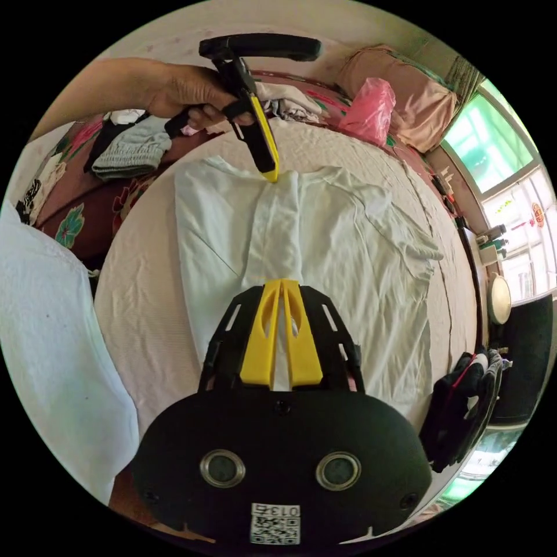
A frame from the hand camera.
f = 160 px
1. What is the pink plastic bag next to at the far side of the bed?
A pinkish-brown pillow
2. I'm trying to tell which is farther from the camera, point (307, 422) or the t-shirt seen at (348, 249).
The t-shirt seen at (348, 249)
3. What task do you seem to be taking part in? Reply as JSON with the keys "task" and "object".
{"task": "folding or spreading out", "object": "white garment"}
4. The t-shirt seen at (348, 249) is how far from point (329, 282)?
~66 mm
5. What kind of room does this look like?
A bedroom
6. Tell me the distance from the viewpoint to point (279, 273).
~193 mm
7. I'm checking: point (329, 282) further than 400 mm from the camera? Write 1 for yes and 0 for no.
0
